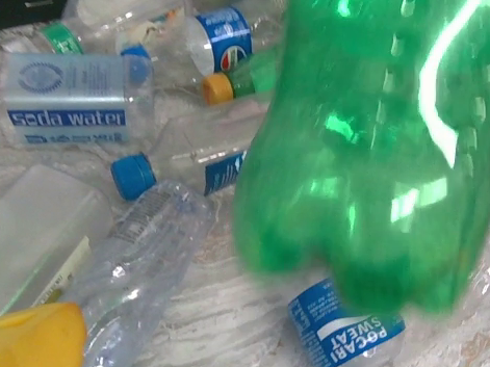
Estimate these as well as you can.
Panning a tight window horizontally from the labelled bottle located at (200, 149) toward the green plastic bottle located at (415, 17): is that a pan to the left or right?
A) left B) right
B)
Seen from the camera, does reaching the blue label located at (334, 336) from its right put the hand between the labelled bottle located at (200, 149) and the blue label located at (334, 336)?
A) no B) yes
A)
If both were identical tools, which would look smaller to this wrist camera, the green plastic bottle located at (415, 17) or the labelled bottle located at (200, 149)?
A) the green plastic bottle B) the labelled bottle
B)
